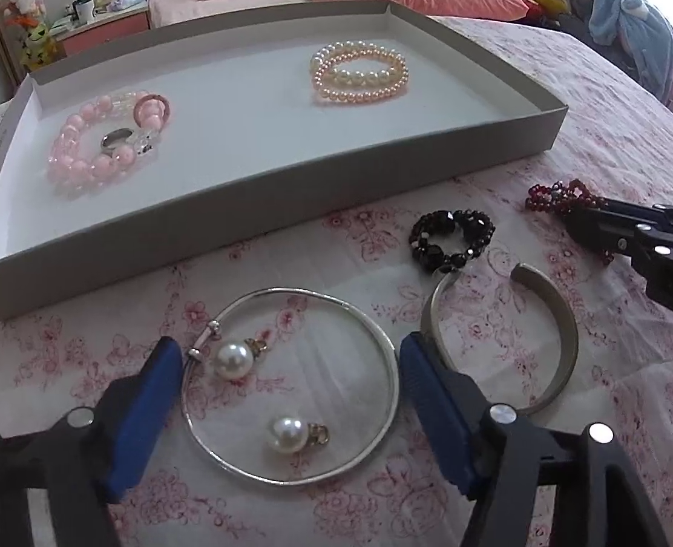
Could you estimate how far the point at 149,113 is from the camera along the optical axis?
0.181 metres

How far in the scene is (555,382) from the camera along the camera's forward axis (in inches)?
4.79

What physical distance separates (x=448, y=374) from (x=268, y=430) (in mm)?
56

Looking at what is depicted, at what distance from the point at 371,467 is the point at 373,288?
2.57 inches

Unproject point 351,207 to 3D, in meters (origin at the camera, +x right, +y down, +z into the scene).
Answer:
(0.007, -0.029, 0.162)

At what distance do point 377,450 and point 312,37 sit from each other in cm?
30.5

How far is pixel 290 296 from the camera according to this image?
5.36 inches

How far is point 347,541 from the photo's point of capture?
0.090m

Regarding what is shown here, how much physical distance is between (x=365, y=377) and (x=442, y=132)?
0.337 feet

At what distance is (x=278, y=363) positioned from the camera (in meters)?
0.121

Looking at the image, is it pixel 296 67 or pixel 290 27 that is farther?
pixel 290 27

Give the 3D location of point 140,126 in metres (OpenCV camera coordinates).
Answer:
(-0.111, -0.084, 0.179)

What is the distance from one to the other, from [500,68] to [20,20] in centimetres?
208.4

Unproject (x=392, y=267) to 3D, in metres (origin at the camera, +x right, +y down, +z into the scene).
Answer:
(0.022, -0.002, 0.147)

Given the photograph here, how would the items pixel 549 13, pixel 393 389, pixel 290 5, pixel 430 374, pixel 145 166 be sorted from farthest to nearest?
pixel 549 13, pixel 290 5, pixel 145 166, pixel 393 389, pixel 430 374

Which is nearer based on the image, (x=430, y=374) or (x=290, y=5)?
(x=430, y=374)

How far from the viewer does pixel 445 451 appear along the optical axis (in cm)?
8.1

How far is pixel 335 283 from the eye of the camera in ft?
0.461

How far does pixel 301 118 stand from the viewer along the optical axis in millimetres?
199

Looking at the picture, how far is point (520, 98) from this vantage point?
212 mm

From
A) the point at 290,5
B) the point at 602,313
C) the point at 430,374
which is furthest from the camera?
the point at 290,5

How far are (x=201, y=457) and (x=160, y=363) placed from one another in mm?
33

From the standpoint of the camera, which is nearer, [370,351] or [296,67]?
[370,351]
